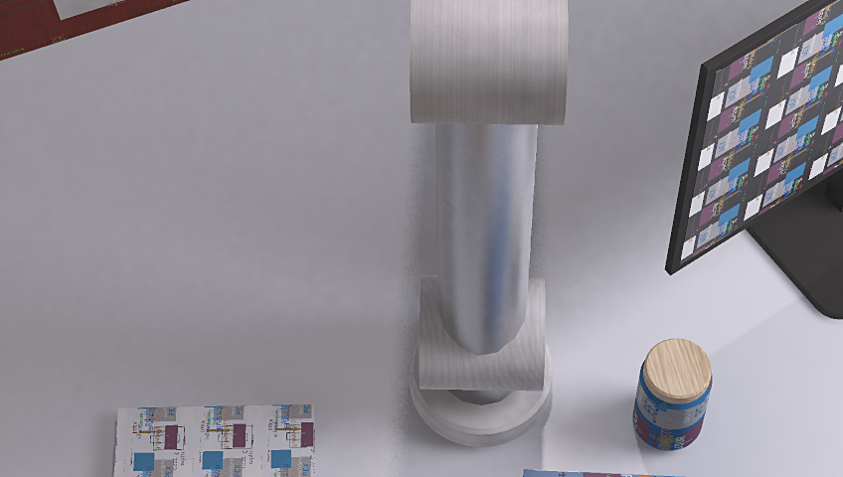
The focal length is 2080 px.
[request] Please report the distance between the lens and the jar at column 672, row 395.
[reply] 179cm
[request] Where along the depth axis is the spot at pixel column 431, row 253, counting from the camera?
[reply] 199cm
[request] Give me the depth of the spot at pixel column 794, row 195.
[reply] 186cm
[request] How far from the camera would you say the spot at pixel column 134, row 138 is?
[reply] 206cm
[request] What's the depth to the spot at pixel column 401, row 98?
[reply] 208cm
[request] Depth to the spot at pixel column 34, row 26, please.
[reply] 288cm
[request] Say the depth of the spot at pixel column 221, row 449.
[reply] 187cm
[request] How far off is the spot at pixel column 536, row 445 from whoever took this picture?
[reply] 189cm
